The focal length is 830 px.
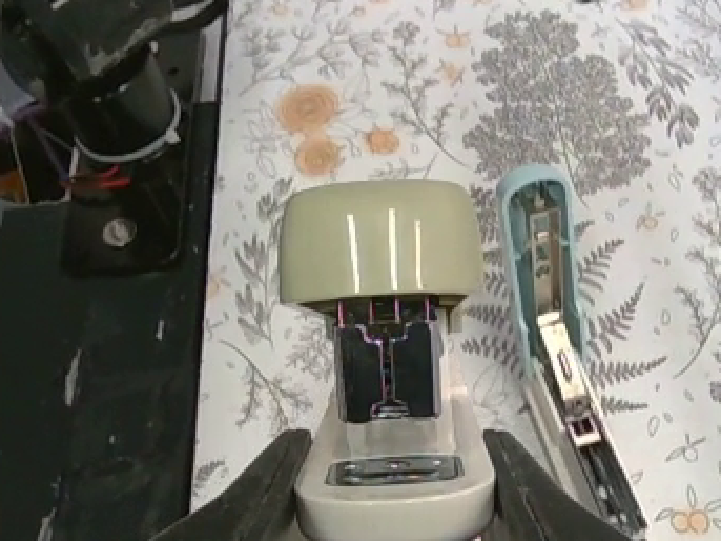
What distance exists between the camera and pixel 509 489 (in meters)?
0.11

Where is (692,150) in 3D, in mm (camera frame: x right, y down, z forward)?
(187, -67, 460)

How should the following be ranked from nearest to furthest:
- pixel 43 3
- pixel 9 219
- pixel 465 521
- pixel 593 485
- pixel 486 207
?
1. pixel 465 521
2. pixel 593 485
3. pixel 43 3
4. pixel 486 207
5. pixel 9 219

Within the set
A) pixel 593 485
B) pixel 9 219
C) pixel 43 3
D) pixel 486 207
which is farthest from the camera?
pixel 9 219

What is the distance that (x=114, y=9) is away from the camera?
41.6 centimetres

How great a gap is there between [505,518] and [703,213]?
373 mm

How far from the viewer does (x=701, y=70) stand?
19.44 inches

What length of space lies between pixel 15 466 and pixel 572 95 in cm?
36.9

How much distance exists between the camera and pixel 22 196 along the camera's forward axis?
1.680ft

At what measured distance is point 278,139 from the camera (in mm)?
508

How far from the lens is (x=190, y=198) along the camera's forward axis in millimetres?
493

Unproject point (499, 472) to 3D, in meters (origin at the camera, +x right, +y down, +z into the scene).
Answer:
(0.020, 0.029, 0.116)

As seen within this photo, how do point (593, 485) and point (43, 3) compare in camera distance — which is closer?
point (593, 485)

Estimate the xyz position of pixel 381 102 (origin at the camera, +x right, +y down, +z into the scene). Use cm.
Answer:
(1.4, -10.1, 51.4)

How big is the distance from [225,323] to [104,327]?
0.07 metres

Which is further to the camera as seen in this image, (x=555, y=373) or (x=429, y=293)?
(x=555, y=373)

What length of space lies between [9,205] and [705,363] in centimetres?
40.5

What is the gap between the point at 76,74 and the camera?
1.360 feet

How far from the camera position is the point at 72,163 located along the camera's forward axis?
0.52 metres

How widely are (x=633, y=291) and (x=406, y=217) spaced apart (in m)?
0.34

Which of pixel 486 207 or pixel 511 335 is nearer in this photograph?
pixel 511 335

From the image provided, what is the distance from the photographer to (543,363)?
36.7 cm

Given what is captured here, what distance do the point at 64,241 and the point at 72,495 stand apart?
6.09 inches
